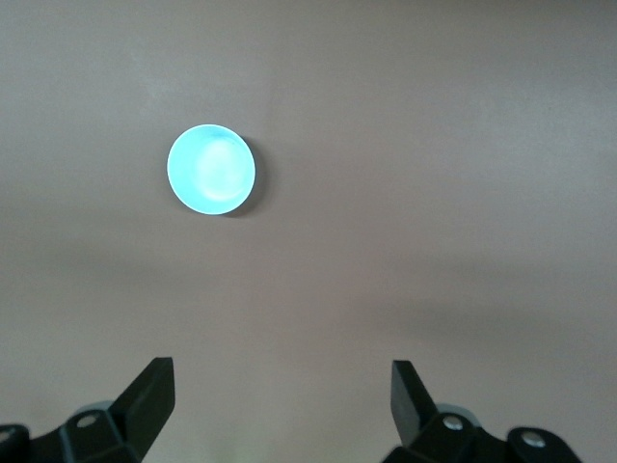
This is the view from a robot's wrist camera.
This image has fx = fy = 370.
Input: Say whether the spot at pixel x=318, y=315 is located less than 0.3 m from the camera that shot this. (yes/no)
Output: no
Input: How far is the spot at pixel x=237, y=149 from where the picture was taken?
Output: 52.2 cm
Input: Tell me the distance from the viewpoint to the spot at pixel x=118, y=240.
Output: 56.7 cm
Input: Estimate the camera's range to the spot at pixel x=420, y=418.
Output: 11.3 cm
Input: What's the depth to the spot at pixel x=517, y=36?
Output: 48.7 cm
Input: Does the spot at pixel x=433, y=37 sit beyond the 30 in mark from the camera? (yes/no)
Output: no
